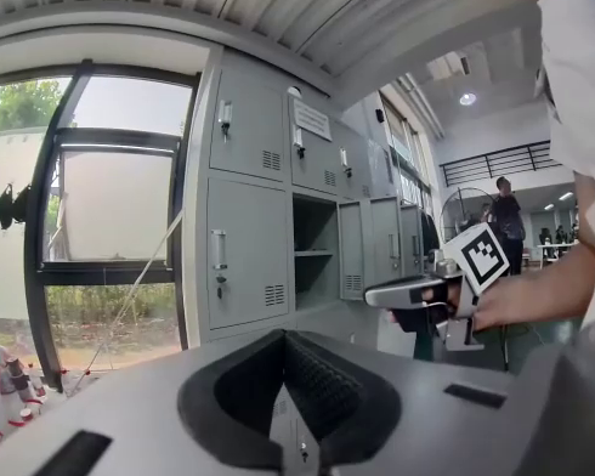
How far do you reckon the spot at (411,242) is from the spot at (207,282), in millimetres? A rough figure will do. 898
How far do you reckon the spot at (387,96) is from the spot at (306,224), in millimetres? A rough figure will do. 5028
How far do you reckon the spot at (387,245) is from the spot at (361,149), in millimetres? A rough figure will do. 618
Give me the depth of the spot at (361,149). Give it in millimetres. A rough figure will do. 997
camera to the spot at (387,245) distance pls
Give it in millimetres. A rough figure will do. 699
